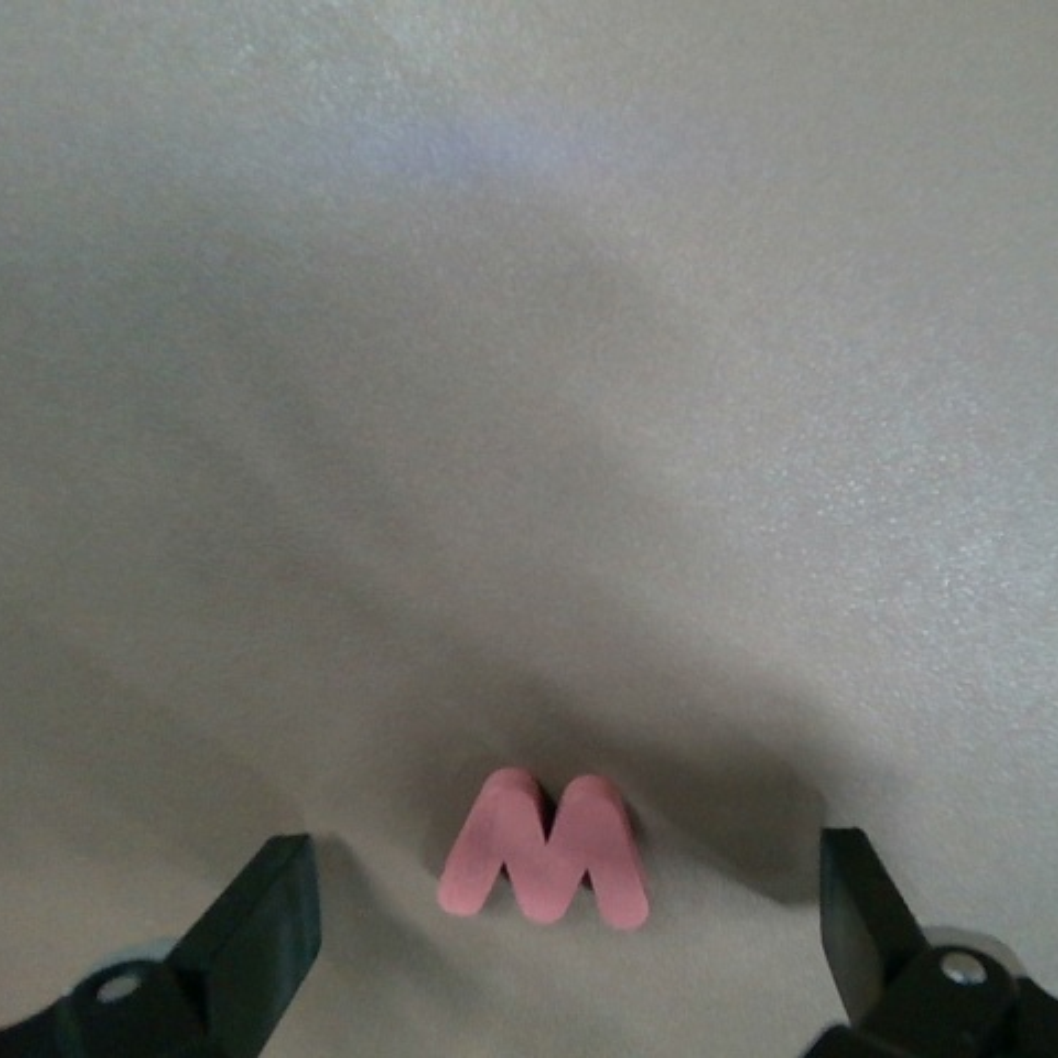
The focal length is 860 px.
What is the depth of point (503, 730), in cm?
14.7
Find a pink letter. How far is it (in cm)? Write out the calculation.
Pixel: (589, 843)
Opposite edges: (456, 840), (638, 855)
Span in pixels = sqrt((638 - 456)^2 + (855 - 840)^2) = 183 px
True span: about 3.1 cm
Distance from the camera = focal length * true span / span in pixels = 860 * 3.1 / 183 = 14.6 cm
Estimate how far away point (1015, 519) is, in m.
0.143
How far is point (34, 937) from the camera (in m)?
0.152
